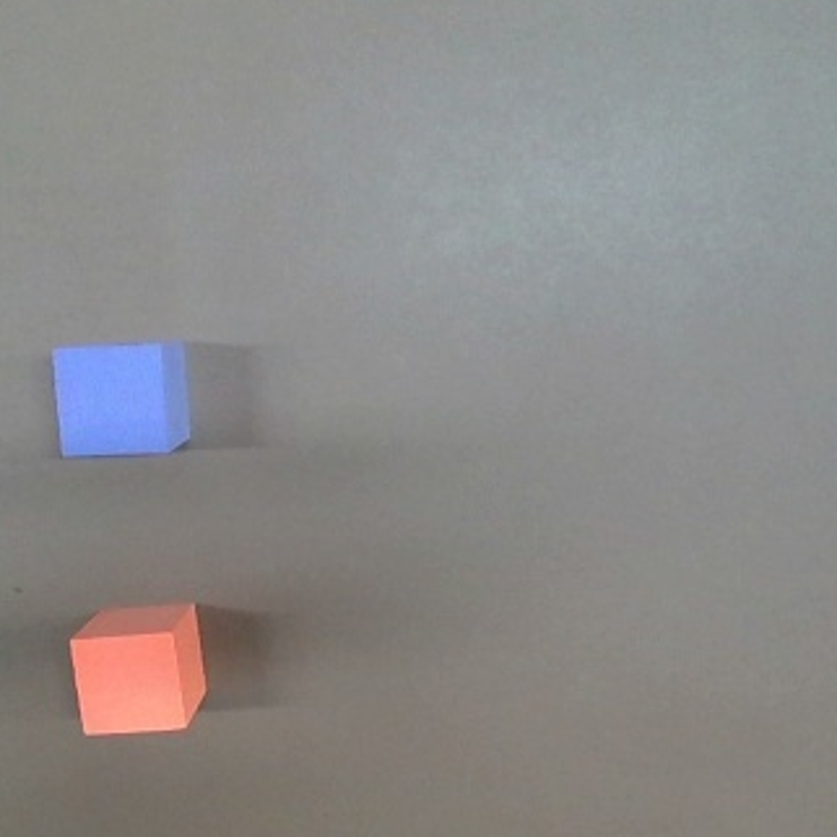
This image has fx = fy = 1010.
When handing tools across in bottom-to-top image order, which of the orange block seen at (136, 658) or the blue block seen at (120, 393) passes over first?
the orange block
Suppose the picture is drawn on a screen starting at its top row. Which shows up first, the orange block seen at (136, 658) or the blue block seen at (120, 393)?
the blue block
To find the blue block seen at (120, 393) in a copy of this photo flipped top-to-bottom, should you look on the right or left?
left
